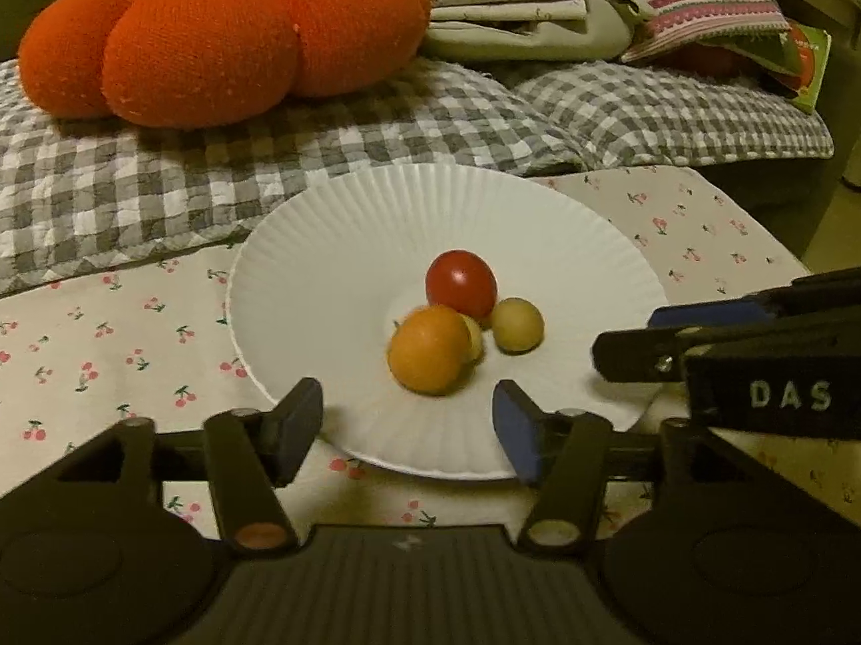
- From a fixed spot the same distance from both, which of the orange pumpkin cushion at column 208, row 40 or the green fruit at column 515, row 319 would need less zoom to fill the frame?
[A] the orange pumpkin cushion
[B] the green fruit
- [A]
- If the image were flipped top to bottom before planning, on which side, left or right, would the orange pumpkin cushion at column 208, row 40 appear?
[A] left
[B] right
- [A]
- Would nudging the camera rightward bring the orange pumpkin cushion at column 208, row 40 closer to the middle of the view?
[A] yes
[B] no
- [B]
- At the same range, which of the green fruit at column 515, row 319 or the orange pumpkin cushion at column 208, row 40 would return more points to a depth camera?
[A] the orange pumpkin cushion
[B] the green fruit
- [A]
